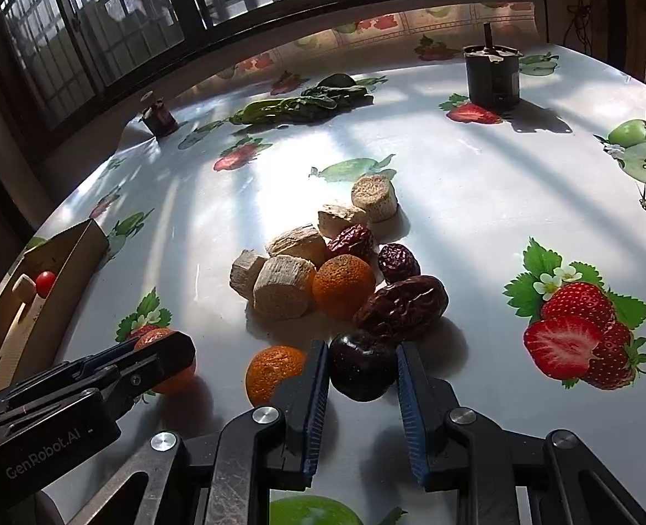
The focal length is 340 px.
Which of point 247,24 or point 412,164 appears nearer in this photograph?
point 412,164

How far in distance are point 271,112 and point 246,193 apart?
17.4cm

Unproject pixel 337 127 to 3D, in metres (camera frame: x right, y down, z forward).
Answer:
(0.013, -0.145, 0.342)

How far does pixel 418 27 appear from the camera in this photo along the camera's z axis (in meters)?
0.462

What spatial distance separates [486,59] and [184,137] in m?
0.476

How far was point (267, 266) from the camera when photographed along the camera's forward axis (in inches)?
7.00

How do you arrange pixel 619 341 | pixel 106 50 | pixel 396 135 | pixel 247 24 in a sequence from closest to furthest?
pixel 619 341 → pixel 396 135 → pixel 247 24 → pixel 106 50

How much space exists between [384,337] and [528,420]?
7.1 centimetres

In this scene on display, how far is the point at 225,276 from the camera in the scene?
224 mm

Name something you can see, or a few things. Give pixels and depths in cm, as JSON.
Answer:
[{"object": "black pot", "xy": [492, 78], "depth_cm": 26.5}, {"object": "dark plum", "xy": [362, 365], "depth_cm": 11.0}]

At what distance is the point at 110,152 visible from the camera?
4.642 ft

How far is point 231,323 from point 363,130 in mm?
229

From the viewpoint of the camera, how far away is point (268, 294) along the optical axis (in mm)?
171

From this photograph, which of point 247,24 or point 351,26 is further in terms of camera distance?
point 247,24

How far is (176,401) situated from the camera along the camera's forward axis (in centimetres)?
16.5

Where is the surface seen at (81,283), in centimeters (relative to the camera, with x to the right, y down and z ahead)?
(-25.1, 2.1, 28.4)

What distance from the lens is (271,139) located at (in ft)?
1.222

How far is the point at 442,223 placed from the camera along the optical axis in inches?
7.71
